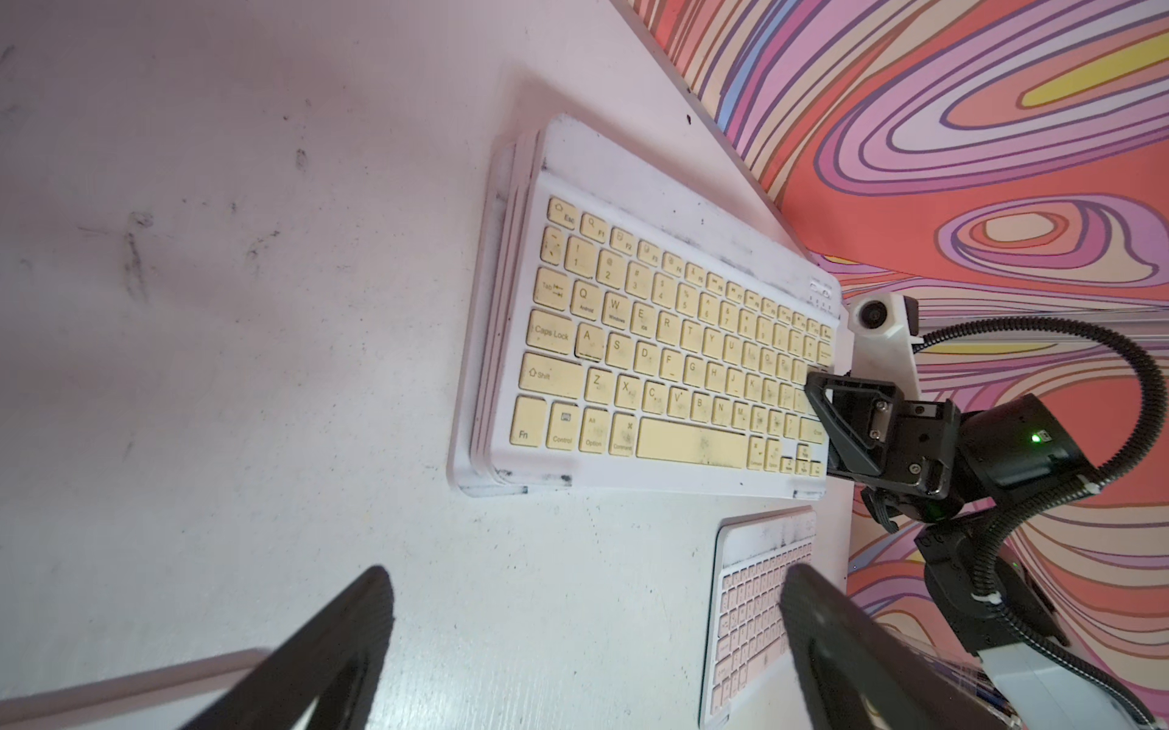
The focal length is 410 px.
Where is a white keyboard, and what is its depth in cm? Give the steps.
Position in the image: (651, 356)
Edges: (642, 488), (669, 179)
Span in the image = sqrt((669 - 642)^2 + (488 - 179)^2) = 310 px
Physical span ≈ 15.4 cm
Depth = focal length * physical span / span in the image = 410 * 15.4 / 310 = 20.4 cm
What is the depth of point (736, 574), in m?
0.357
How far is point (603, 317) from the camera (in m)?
0.195
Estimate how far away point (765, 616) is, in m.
0.405
